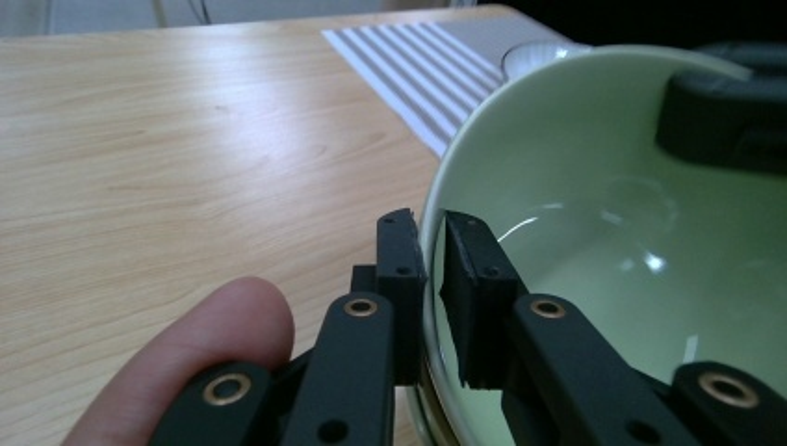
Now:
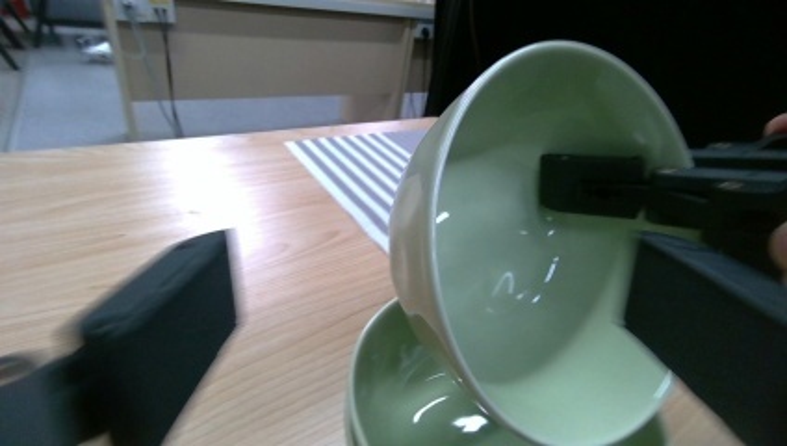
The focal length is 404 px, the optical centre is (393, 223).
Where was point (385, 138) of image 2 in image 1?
[437, 28]
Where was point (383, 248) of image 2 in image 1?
[437, 153]
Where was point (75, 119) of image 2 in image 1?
[107, 20]
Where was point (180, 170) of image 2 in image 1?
[205, 60]
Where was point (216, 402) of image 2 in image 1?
hidden
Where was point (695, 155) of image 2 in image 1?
moved
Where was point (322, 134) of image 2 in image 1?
[363, 23]
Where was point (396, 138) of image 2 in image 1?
[451, 29]
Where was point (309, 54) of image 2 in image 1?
out of view
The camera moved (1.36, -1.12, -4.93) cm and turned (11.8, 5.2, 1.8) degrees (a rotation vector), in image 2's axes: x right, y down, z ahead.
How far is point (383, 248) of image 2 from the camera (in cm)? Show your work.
Match in image 1: (437, 153)
Lens distortion: small
With the camera's turn undone = (437, 153) rotated by (-11.8, -5.2, -1.8) degrees = (399, 236)
Disparity in x = 399 - 383 = 16 px
Pixels from centre = 399 - 393 = 6 px
Depth = (focal length × move right - pixels from centre × move ahead) / disparity = (404 × 1.36 - 6 × (-4.93)) / 16 = (549.44 - (-29.58)) / 16 = 579.02 / 16 = 36.2 cm
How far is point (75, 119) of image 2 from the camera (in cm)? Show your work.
Match in image 1: (107, 20)
Lens distortion: small
With the camera's turn undone = (107, 20) rotated by (-11.8, -5.2, -1.8) degrees = (69, 115)
Disparity in x = 69 - 75 = -6 px, too small to triangulate
Depth ≈ 192.4 cm
